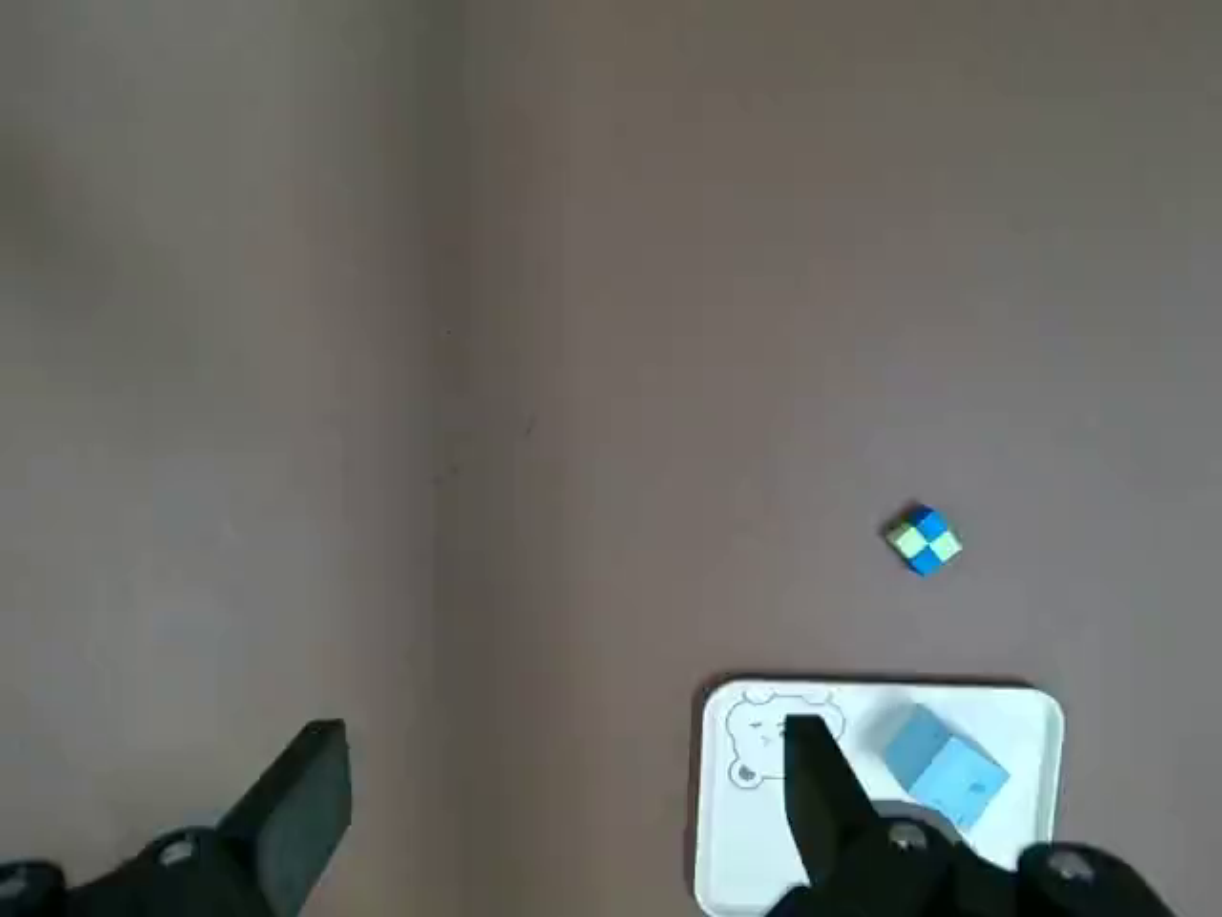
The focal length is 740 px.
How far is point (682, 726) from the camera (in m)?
0.63
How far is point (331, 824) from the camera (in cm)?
13.2
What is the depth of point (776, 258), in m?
0.59
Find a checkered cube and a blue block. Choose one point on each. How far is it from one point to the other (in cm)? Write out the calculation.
Checkered cube: pixel (923, 535), depth ≈ 59.7 cm
Blue block: pixel (940, 765), depth ≈ 57.9 cm
Difference across the image ≈ 17.9 cm
Depth difference = 59.7 - 57.9 = 1.8 cm
Distance = √(difference across the image² + depth difference²) = √(17.9² + 1.8²) = 18.0 cm
